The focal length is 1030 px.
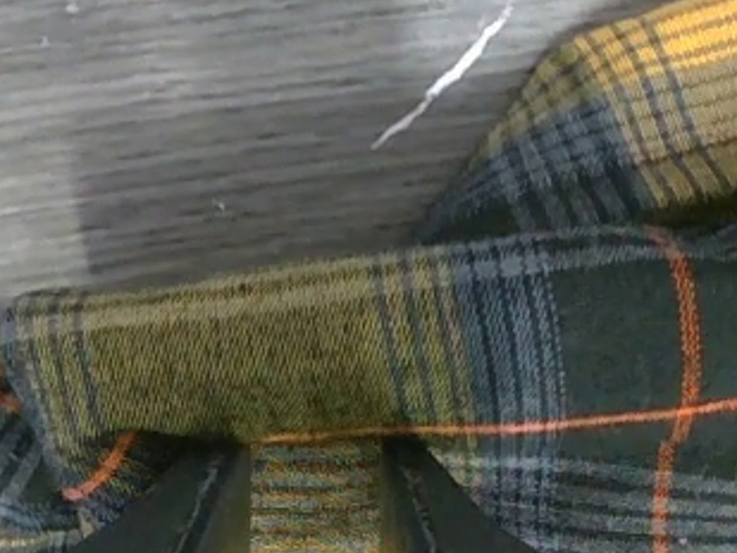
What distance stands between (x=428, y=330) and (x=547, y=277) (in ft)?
0.051

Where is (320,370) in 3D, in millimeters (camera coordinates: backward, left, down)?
(-127, 6, 12)

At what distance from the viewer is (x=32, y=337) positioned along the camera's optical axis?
12.7 centimetres

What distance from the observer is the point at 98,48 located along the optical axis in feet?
0.445

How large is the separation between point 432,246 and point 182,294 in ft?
0.105

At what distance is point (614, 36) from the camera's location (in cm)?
14.0

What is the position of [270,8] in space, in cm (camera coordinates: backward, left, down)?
(-13.7, 1.3, -3.5)

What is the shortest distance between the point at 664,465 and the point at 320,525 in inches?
1.79

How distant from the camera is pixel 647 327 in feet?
0.404

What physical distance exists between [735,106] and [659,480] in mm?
49

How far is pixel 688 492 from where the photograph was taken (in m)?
0.132

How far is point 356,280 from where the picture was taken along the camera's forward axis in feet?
0.417

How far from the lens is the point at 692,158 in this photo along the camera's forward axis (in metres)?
0.133

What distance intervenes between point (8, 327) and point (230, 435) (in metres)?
0.031

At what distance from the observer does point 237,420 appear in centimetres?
13.0

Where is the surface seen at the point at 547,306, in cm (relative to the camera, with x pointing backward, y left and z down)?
(-12.4, -2.1, 0.4)

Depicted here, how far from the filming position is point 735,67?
0.135m
